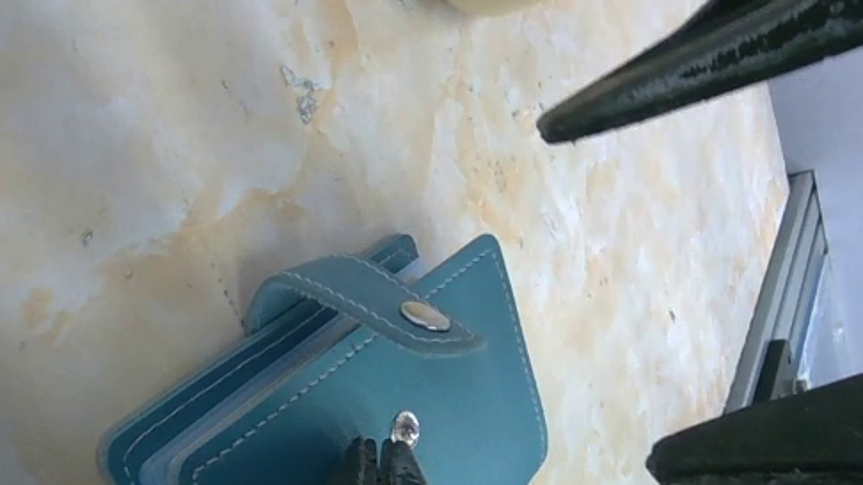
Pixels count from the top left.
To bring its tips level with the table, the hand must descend 2.8 cm.
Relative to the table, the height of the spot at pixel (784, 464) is 9.3 cm.
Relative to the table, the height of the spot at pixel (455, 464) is 2.4 cm.
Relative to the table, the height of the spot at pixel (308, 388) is 2.3 cm.
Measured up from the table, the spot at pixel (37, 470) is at 0.0 cm.
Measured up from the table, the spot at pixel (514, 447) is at 2.6 cm.
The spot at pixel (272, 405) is 2.2 cm above the table.
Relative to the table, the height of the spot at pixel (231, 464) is 2.2 cm.
